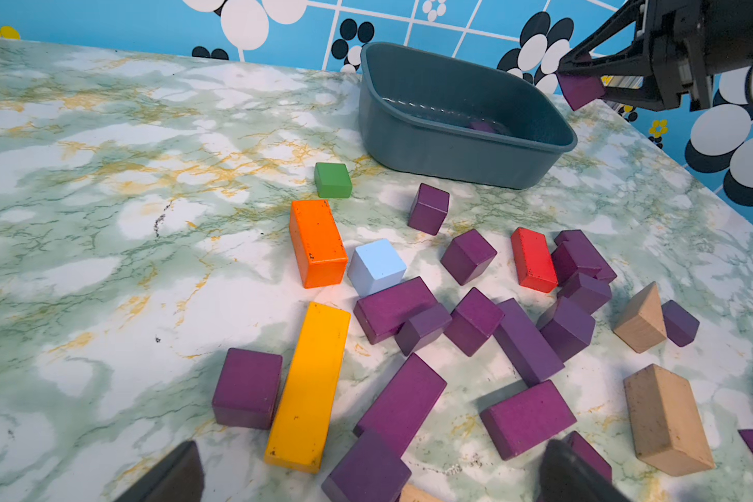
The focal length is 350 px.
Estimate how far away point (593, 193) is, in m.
0.46
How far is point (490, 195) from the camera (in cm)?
39.9
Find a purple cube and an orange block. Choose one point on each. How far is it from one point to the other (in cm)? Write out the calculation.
Purple cube: pixel (246, 395), depth ≈ 17.6 cm
Orange block: pixel (322, 258), depth ≈ 24.3 cm
Offset across the image ≈ 7.3 cm
Depth offset = 24.3 − 17.6 = 6.7 cm
Total distance = √(offset across the image² + depth offset²) = √(7.3² + 6.7²) = 9.9 cm
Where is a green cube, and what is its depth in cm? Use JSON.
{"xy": [332, 178], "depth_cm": 32.2}
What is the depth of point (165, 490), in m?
0.08
